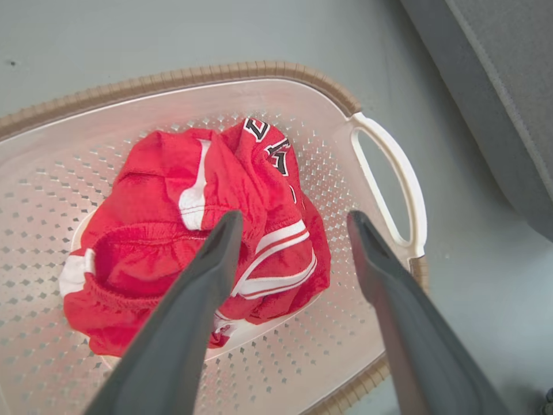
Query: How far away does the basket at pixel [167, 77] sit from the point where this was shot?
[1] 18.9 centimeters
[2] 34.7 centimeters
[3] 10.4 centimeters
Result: [1] 18.9 centimeters
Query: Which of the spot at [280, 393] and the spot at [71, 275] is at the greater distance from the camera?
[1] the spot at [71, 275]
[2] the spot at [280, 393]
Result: [1] the spot at [71, 275]
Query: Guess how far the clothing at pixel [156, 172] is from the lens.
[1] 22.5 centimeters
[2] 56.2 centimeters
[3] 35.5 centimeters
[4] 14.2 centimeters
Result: [1] 22.5 centimeters
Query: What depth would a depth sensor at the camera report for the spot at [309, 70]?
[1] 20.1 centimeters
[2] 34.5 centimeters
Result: [1] 20.1 centimeters
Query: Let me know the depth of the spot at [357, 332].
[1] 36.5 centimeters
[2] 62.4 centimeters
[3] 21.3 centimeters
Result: [3] 21.3 centimeters
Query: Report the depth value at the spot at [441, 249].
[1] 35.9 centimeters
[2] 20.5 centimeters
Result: [1] 35.9 centimeters
